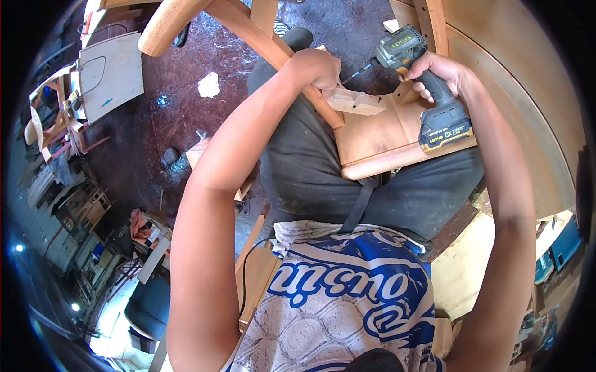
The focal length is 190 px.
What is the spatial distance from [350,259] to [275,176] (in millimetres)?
215

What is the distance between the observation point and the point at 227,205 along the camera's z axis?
0.228 meters

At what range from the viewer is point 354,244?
0.926ft

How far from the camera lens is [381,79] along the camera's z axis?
62.6cm

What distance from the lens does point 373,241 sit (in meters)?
0.283

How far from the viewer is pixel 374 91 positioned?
0.667 metres

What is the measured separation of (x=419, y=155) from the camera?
1.096 ft

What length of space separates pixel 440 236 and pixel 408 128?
1207 mm

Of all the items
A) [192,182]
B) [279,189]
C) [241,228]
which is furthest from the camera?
[241,228]

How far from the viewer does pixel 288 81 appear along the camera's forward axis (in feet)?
0.746

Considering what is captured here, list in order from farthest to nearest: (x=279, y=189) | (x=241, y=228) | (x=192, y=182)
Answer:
(x=241, y=228) → (x=279, y=189) → (x=192, y=182)

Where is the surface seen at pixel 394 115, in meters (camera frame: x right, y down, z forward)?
(0.220, -0.186, 0.376)

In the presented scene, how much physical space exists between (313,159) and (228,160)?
0.595 ft

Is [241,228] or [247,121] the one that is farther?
[241,228]

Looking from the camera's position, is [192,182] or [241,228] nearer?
[192,182]

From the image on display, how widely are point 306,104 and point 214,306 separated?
346 mm

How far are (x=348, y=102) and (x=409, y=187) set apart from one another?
0.228m

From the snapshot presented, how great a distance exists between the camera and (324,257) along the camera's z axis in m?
0.247

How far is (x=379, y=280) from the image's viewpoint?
8.45 inches

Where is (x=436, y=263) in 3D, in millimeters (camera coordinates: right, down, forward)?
(1223, 609, 1301)

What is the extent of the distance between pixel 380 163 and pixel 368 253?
20.8 centimetres

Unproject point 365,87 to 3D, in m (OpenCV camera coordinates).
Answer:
(0.271, -0.449, 0.669)
